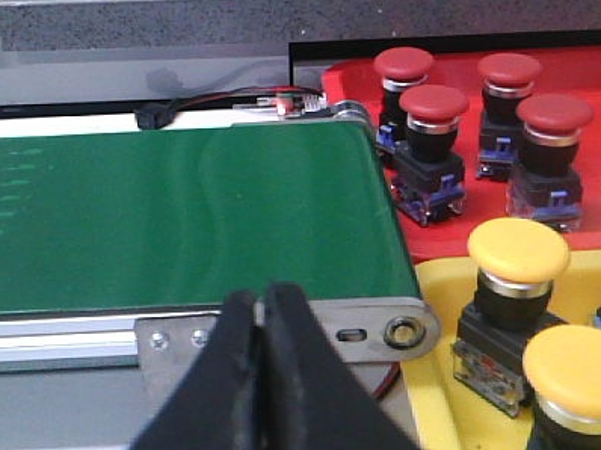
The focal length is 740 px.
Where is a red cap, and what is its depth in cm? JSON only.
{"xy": [431, 103], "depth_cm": 41.4}
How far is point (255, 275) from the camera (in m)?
0.30
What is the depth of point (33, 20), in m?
0.56
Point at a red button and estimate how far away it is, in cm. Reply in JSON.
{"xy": [400, 62], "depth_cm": 46.6}
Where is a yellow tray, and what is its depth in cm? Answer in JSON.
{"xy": [477, 443], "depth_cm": 30.7}
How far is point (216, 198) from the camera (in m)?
0.35
